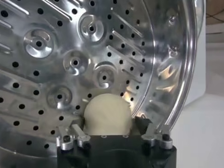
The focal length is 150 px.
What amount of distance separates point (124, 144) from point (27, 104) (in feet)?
0.429

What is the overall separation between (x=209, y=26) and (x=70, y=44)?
1323mm

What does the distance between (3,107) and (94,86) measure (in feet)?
0.394

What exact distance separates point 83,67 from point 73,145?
108 millimetres

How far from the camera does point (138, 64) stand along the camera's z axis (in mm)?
262

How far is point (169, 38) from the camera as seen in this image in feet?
0.786

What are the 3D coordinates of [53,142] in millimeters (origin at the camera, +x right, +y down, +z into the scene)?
(-95, 94, 237)

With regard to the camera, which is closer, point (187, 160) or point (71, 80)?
point (71, 80)

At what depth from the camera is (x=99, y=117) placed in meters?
0.229

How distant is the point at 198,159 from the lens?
388 mm

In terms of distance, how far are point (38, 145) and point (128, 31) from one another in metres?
0.228

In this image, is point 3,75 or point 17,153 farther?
point 17,153

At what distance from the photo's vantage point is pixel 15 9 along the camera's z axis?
0.527 ft

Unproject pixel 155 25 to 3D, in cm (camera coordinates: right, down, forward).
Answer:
(7.1, -9.5, 25.2)

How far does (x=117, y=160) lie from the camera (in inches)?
4.99

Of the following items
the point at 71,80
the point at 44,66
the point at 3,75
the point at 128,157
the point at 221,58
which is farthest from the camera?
the point at 221,58

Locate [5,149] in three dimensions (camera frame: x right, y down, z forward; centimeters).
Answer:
(-13.3, 8.1, 17.9)

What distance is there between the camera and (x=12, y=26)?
0.162m

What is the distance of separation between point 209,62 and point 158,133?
101.4cm

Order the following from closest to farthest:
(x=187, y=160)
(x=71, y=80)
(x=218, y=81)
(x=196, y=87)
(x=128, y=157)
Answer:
(x=128, y=157) < (x=71, y=80) < (x=187, y=160) < (x=196, y=87) < (x=218, y=81)

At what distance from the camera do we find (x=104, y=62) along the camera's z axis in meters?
0.230

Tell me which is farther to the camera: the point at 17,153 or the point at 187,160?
the point at 187,160

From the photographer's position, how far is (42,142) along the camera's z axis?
233 mm
